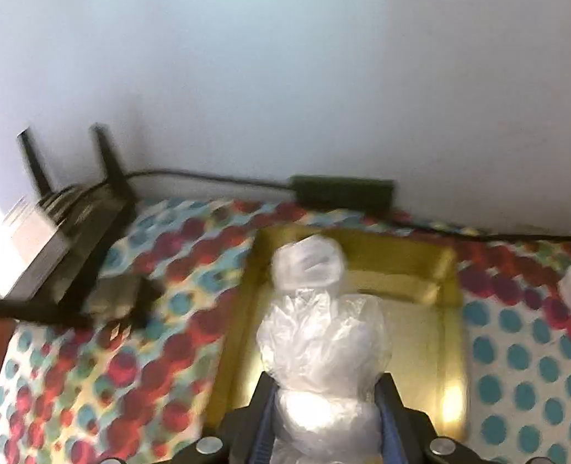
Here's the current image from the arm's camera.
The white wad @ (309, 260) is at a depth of 8.4 in.
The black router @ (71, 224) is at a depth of 12.0 in.
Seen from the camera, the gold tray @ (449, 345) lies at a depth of 8.1 in.
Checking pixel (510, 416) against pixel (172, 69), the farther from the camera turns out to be pixel (172, 69).
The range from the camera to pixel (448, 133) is 10.0 in.
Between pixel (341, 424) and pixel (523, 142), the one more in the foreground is pixel (341, 424).
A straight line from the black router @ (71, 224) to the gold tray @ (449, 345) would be 14.4 in long.
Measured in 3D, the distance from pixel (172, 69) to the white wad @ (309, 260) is 8.0 in.
